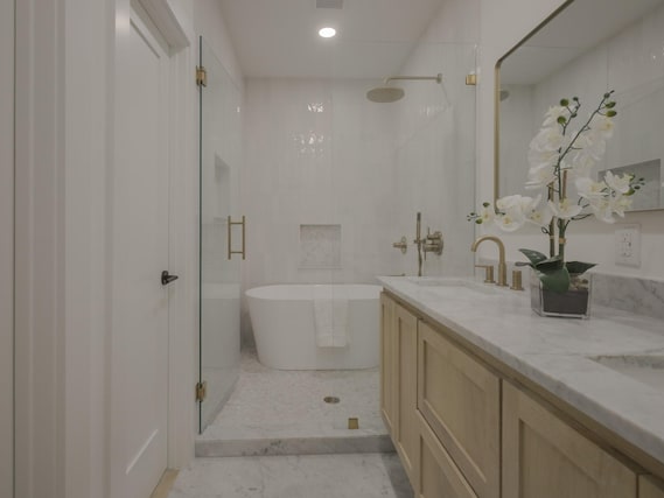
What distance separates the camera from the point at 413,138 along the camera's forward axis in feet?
7.96

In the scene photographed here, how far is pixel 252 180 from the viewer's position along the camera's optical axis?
3435 mm

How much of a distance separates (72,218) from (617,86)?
1.56 metres

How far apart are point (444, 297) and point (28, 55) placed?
4.36ft

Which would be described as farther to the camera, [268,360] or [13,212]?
[268,360]

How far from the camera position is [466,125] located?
212cm

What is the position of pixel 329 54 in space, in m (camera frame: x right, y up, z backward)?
(-0.02, 1.65, -3.01)

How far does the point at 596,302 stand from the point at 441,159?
1333 millimetres

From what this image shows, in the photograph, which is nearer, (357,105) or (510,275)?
(510,275)

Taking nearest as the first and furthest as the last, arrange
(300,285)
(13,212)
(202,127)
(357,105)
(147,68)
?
1. (13,212)
2. (147,68)
3. (202,127)
4. (357,105)
5. (300,285)

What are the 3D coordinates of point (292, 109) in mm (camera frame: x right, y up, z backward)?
(-393, 1367, -3452)

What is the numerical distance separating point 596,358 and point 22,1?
4.46 feet

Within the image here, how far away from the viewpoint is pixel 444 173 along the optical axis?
2.26 metres

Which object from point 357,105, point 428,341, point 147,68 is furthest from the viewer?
point 357,105

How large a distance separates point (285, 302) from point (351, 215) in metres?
0.90

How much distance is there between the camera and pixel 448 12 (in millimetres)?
2356

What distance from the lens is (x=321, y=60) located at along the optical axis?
311cm

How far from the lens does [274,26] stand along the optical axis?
2.59 metres

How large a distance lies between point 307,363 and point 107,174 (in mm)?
2098

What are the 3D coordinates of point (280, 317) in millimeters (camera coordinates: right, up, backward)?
(-393, -522, -2676)

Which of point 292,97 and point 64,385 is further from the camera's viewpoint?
point 292,97

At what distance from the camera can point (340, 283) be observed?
10.8 ft

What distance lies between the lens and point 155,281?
4.83ft
